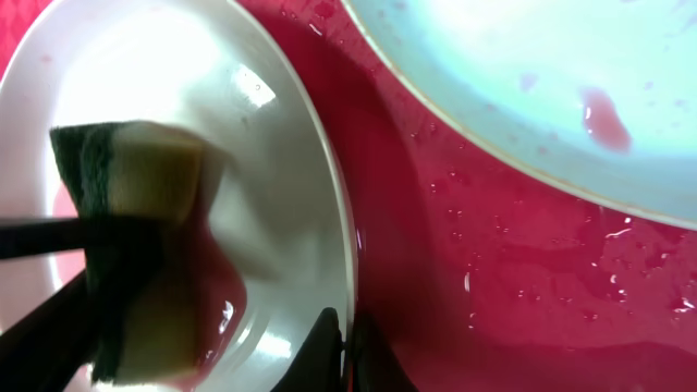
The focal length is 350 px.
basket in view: No
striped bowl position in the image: Not in the image
point-to-point distance the smeared turquoise plate at x=546, y=75–point x=594, y=218: 1.4 in
point x=224, y=102 depth (from camera): 4.6 in
